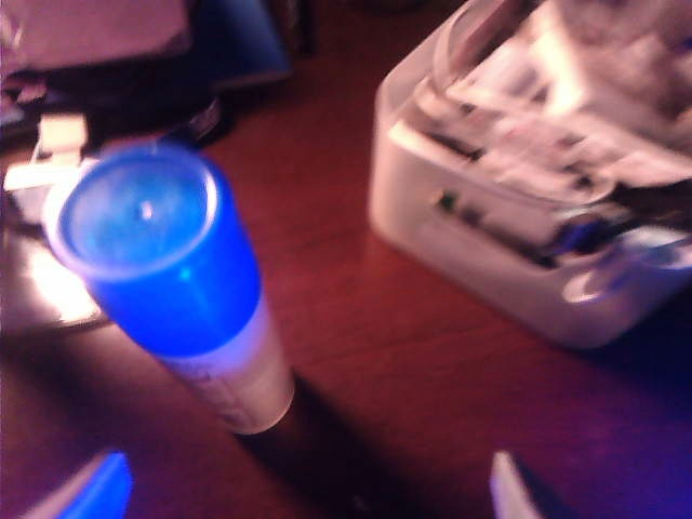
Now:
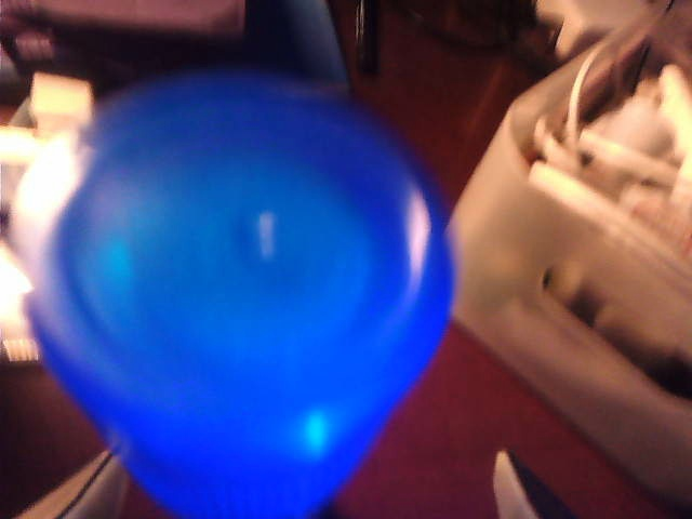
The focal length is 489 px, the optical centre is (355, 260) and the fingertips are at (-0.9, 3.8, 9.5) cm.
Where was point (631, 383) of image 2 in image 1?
[514, 263]
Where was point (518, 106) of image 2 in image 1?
[396, 75]
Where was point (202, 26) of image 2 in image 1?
[155, 52]
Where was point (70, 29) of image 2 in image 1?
[59, 75]
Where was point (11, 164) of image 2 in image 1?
[39, 189]
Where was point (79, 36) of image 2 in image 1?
[67, 79]
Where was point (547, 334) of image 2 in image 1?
[453, 243]
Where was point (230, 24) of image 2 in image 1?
[178, 45]
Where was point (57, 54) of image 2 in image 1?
[54, 98]
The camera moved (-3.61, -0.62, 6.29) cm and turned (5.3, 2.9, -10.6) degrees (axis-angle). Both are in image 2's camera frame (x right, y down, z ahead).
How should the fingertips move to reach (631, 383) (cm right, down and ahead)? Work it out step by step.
In image 1: (514, 263)
Lens distortion: small
With the camera's turn undone = (514, 263) rotated by (-5.3, -2.9, 10.6) degrees = (481, 335)
Parallax in x = 481 - 631 = -150 px
Pixels from centre = 481 - 355 = 126 px
Depth = (focal length · move right - pixels from centre · move ahead) / parallax = (489 · (-3.61) - 126 · 6.29) / (-150) = (-1765.29 - 792.54) / (-150) = -2557.83 / (-150) = 17.1 cm
Right of the camera = (x - centre x) · depth / focal length = (631 - 355) · 17.1 / 489 = 9.7 cm
Down from the camera = (y - centre y) · depth / focal length = (383 - 260) · 17.1 / 489 = 4.3 cm
From the fingertips = (right, down, depth) - fingertips = (9.7, 4.3, 17.1) - (-0.9, 3.8, 9.5) = (10.6, 0.5, 7.6) cm
Would closing now pinch that exact spot? no
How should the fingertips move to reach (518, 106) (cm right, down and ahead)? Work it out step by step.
In image 1: (396, 75)
Lens distortion: small
With the camera's turn undone = (396, 75) rotated by (-5.3, -2.9, 10.6) degrees = (399, 134)
Parallax in x = 399 - 518 = -119 px
Pixels from centre = 399 - 355 = 44 px
Depth = (focal length · move right - pixels from centre · move ahead) / parallax = (489 · (-3.61) - 44 · 6.29) / (-119) = (-1765.29 - 276.76) / (-119) = -2042.05 / (-119) = 17.2 cm
Right of the camera = (x - centre x) · depth / focal length = (518 - 355) · 17.2 / 489 = 5.7 cm
Down from the camera = (y - centre y) · depth / focal length = (106 - 260) · 17.2 / 489 = -5.4 cm
From the fingertips = (right, down, depth) - fingertips = (5.7, -5.4, 17.2) - (-0.9, 3.8, 9.5) = (6.6, -9.2, 7.7) cm
Would closing now pinch that exact spot? no
